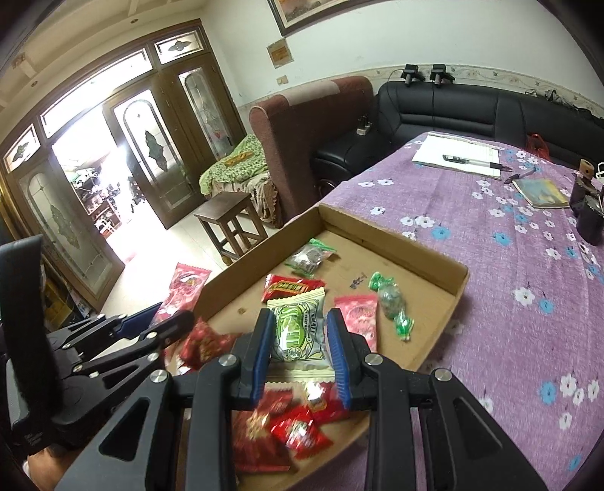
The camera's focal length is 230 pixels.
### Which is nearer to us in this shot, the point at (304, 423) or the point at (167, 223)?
point at (304, 423)

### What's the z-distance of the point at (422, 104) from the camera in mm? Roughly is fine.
1017

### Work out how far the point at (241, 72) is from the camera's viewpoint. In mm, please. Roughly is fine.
2207

